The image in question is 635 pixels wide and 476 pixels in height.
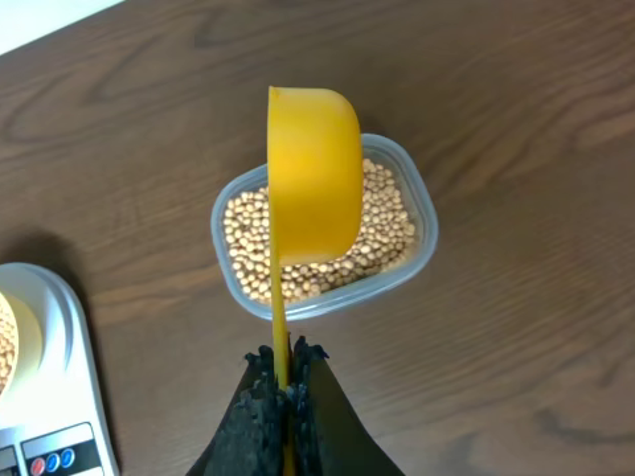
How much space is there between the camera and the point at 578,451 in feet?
1.11

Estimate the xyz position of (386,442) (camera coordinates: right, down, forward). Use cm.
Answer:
(5.4, 16.3, 34.9)

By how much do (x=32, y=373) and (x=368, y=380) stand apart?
0.28 meters

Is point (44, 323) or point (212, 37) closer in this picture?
point (44, 323)

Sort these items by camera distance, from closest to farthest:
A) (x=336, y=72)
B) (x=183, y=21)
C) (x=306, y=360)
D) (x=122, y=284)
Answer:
(x=306, y=360) < (x=122, y=284) < (x=336, y=72) < (x=183, y=21)

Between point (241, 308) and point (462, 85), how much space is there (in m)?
0.29

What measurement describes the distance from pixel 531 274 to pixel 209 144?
1.022ft

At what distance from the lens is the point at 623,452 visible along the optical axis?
13.30 inches

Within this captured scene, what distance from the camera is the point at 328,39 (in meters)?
0.44

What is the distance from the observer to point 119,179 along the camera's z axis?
41.7 centimetres

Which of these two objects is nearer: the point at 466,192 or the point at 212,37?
the point at 466,192

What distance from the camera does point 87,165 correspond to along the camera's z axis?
1.386ft

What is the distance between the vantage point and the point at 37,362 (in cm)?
33.3

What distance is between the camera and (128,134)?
0.43 meters

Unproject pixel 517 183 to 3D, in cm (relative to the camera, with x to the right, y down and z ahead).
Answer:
(17.2, -4.8, 38.9)

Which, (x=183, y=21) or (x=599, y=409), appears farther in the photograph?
(x=183, y=21)

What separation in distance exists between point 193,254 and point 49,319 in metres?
0.14

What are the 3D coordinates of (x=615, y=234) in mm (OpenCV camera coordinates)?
(242, -3, 374)

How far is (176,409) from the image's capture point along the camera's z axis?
0.36m

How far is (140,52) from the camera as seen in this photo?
45.0cm

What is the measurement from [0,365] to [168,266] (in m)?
0.16

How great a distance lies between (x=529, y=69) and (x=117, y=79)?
1.356 feet

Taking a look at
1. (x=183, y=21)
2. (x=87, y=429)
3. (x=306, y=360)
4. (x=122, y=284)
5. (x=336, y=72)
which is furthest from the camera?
(x=183, y=21)
